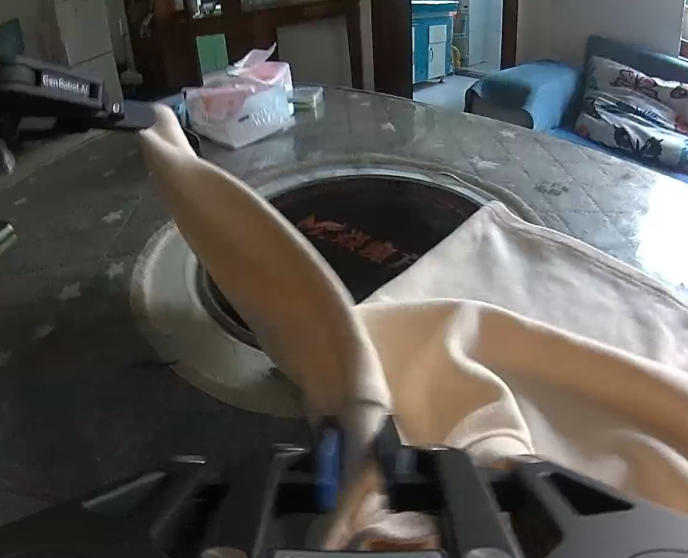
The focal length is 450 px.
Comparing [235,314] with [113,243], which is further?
[113,243]

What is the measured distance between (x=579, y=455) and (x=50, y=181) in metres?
0.687

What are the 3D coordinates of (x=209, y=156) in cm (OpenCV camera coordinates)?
(-16.2, -15.0, 51.6)

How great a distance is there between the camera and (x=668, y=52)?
138.9cm

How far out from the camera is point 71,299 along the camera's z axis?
0.316 m

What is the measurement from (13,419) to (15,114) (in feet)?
0.603

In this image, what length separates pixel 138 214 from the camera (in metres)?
0.416

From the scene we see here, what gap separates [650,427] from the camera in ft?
0.586

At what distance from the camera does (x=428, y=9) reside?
275.7 cm

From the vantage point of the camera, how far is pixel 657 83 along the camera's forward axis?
1330 millimetres

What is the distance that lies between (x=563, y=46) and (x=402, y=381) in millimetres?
2105

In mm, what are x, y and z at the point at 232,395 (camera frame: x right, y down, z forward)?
(-61, 63, 236)

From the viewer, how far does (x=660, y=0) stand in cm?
128.3

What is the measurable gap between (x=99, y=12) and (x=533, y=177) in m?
4.569

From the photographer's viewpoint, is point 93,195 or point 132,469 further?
point 93,195

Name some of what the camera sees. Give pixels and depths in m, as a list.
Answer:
- cream garment [569,334]: 0.213 m
- grey star-quilted table [53,384]: 0.245 m

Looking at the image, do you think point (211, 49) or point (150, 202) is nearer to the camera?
point (150, 202)

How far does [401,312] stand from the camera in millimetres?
236
